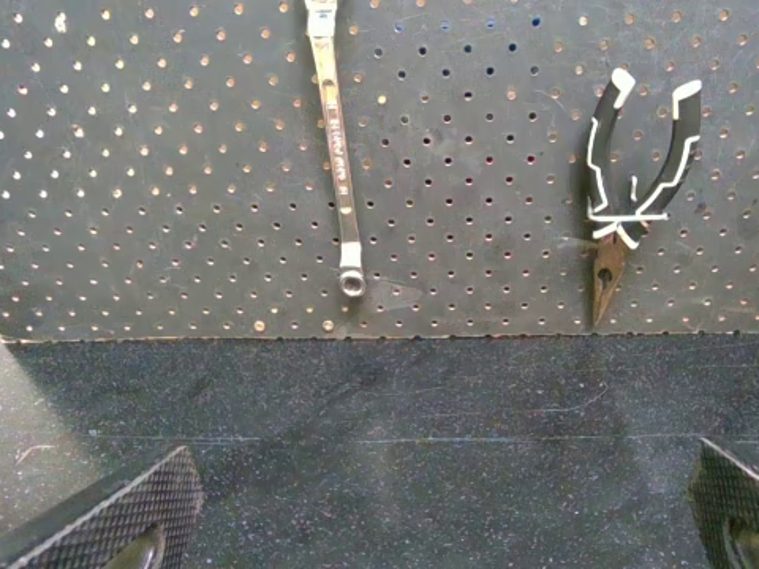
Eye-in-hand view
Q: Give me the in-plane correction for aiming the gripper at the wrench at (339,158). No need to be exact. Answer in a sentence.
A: Translate 3 inches to the left and 0 inches up.
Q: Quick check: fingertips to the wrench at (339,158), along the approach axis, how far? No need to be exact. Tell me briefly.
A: Still 9 inches.
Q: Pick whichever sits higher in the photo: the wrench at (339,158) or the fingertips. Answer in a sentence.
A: The wrench at (339,158) is higher in the photo.
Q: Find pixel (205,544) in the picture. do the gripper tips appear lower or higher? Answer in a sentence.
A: In the picture, the gripper tips appear higher than pixel (205,544).
